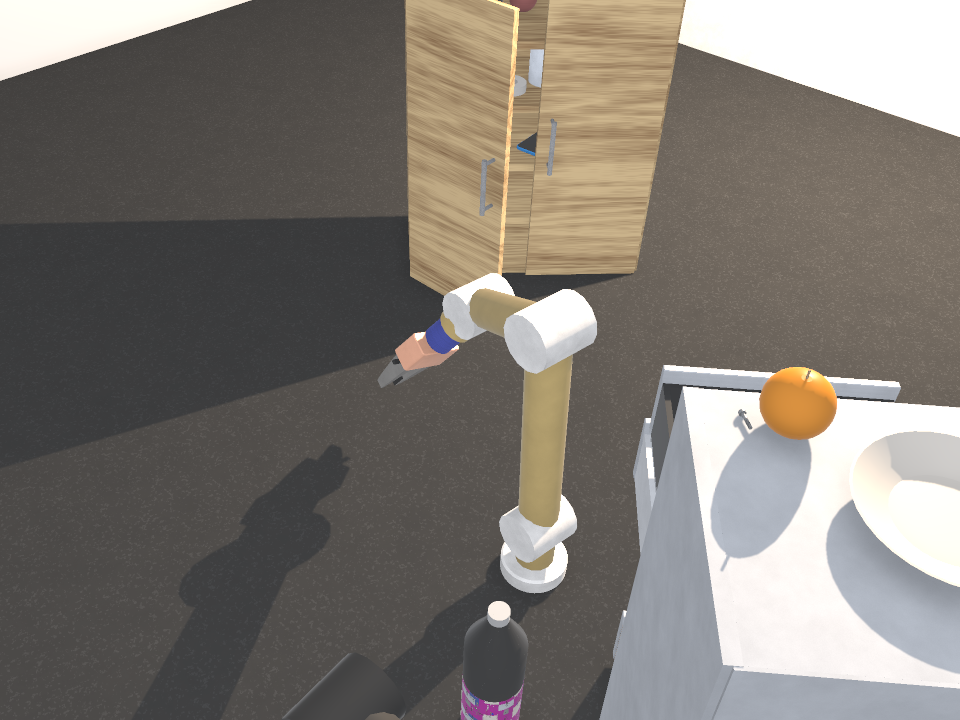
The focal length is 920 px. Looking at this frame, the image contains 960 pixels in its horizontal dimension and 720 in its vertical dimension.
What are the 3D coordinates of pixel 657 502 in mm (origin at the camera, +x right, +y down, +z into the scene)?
(203, 163, 1053)

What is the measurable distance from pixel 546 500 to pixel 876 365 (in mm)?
1025

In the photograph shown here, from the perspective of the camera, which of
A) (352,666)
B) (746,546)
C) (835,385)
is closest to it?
(352,666)

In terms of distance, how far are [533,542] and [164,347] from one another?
39.71 inches

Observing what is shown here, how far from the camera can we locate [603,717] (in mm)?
1373

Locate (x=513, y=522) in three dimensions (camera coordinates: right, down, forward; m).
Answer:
(0.055, 0.269, 1.523)

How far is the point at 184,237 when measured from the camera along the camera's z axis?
7.763 ft

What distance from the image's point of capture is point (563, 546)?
1.633m

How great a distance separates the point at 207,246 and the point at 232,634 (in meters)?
1.144

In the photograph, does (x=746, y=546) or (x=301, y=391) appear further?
(x=301, y=391)

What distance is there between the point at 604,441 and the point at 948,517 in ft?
3.477

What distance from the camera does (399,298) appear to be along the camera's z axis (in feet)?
7.247

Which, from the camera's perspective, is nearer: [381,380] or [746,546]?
[746,546]

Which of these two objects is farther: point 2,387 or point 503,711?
point 2,387

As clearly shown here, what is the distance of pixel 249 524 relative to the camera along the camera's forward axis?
1686 millimetres

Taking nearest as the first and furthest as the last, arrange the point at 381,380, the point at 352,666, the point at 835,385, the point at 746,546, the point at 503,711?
the point at 352,666
the point at 746,546
the point at 835,385
the point at 503,711
the point at 381,380

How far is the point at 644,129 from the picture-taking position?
2055 millimetres

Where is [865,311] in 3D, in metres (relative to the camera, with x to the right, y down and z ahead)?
(0.937, -0.118, 2.240)

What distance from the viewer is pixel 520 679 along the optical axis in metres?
1.273

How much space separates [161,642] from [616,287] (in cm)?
132.0

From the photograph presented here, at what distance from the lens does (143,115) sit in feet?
9.361

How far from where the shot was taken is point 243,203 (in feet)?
8.195

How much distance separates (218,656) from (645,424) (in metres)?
0.779
